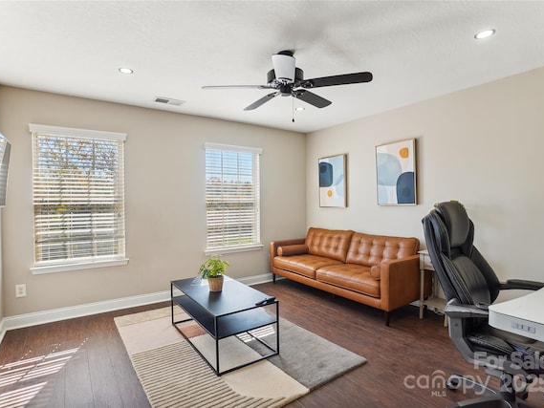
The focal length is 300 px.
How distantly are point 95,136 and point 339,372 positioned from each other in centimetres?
362

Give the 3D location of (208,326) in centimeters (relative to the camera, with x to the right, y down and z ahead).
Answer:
(-53, 103, 255)

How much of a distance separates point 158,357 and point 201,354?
366 mm

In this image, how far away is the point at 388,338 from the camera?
9.76ft

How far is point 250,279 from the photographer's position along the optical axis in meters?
4.90

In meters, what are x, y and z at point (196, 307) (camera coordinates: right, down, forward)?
(-0.75, 1.03, 3.01)

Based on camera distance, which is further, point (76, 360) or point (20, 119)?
point (20, 119)

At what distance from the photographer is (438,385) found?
222 cm

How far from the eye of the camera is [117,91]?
133 inches

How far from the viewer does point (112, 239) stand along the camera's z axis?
12.4ft

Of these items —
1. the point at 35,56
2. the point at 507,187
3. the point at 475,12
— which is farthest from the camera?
the point at 507,187

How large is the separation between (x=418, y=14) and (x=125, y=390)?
10.9 feet

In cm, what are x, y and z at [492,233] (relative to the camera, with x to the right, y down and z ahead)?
(234, 31, 326)

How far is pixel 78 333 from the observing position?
3073 millimetres

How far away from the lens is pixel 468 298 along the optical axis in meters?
1.86

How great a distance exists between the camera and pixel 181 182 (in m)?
4.25

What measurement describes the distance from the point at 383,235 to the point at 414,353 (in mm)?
1880

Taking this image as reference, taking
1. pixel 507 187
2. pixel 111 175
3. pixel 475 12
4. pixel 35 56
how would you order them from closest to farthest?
1. pixel 475 12
2. pixel 35 56
3. pixel 507 187
4. pixel 111 175

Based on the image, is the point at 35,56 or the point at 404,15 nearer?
the point at 404,15

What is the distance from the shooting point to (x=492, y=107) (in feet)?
10.7

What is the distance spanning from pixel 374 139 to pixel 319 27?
101 inches

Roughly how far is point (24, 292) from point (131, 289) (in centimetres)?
109

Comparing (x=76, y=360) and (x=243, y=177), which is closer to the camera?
(x=76, y=360)
